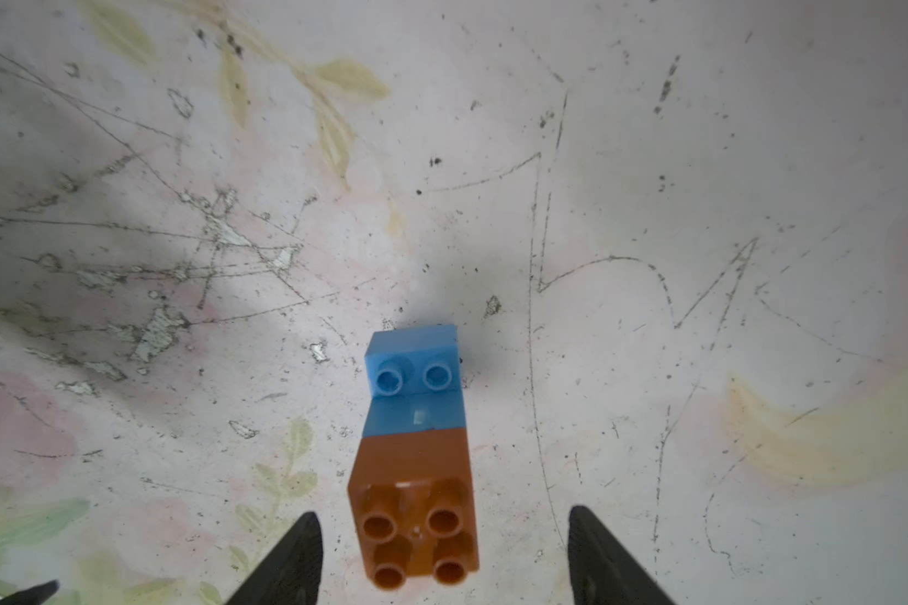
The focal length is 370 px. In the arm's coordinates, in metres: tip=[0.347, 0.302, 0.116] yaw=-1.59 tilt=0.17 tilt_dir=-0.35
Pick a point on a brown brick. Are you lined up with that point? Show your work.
Brown brick: at (411, 467)
Spot straight below the gripper: (443, 533)
Offset right in the image ≈ -0.008 m
Offset up in the image ≈ 0.015 m
Image right, in the arm's axes = (cos(yaw), sin(yaw)) = (cos(-1.59), sin(-1.59)) = (-0.019, -1.000)
Image up, in the arm's axes = (-sin(yaw), cos(yaw)) = (1.000, -0.019)
Move = offset right × image right + offset up × image up = -0.008 × (-0.019, -1.000) + 0.015 × (1.000, -0.019) = (0.015, 0.008) m
New position = tip + move = (0.347, 0.302) + (0.015, 0.008) = (0.362, 0.310) m
Distance to move = √(0.015² + 0.008²) = 0.017 m
Lined up (within 0.02 m)? 0.017 < 0.02, so yes
